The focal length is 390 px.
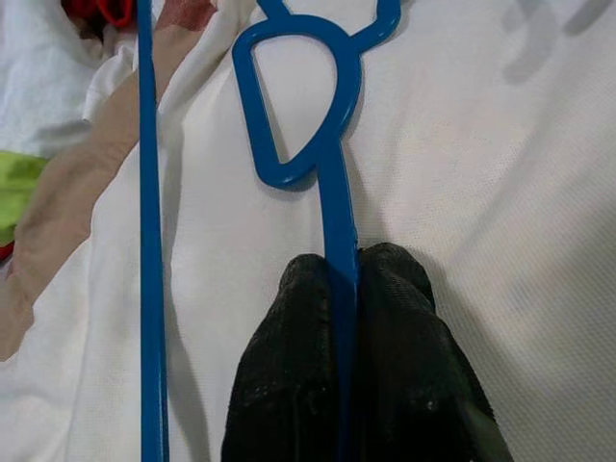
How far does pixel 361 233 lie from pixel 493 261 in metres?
0.03

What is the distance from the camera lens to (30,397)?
142 mm

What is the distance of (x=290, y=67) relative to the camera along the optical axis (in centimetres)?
13.9

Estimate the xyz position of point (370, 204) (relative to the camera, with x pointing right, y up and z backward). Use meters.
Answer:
(0.017, 0.006, -0.108)

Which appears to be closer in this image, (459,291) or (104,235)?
(459,291)

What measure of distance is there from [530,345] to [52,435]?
0.499 ft

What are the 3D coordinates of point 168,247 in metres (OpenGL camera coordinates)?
(-0.047, -0.007, -0.133)

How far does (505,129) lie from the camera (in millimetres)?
103

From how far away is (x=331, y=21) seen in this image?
0.455ft

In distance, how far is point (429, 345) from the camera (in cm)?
6.6

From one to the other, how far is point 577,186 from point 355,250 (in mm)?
53

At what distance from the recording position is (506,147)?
10.1cm

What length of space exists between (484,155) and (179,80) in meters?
0.12

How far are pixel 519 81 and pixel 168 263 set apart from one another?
4.68 inches

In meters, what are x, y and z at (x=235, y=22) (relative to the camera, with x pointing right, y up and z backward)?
(-0.031, 0.088, -0.168)

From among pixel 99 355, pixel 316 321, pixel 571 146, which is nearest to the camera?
pixel 316 321

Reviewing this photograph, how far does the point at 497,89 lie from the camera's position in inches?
4.29

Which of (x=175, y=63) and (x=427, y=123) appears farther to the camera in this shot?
(x=175, y=63)

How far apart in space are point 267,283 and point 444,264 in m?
0.05

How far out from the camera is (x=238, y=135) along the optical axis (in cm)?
14.0

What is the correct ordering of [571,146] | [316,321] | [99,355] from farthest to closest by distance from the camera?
[99,355]
[571,146]
[316,321]

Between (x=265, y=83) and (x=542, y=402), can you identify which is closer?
(x=542, y=402)

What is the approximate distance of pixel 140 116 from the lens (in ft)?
0.53
